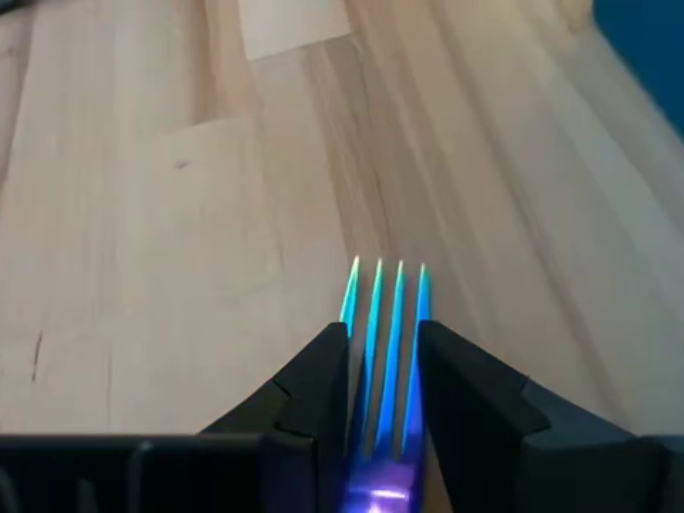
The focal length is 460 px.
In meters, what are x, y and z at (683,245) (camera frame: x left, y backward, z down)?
(-0.086, -0.115, -0.003)

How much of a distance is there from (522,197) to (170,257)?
0.103 metres

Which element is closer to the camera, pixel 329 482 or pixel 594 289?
pixel 329 482

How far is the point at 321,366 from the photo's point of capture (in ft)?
0.260

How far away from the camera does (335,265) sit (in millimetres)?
128

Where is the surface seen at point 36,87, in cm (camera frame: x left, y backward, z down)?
(12.2, -18.3, -6.7)

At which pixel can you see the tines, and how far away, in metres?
(386,415), 0.108 metres

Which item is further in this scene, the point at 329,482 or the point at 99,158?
the point at 99,158

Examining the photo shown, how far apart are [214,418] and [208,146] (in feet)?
0.289

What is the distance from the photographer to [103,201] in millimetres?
151

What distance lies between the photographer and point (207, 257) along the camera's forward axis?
13.5 cm

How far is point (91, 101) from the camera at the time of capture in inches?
6.86

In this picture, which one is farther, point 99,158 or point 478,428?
point 99,158

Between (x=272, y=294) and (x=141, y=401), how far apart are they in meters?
0.043

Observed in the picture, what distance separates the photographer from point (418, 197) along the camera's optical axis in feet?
0.438

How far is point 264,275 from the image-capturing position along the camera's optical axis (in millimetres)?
129

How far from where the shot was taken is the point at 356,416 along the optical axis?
0.108 meters
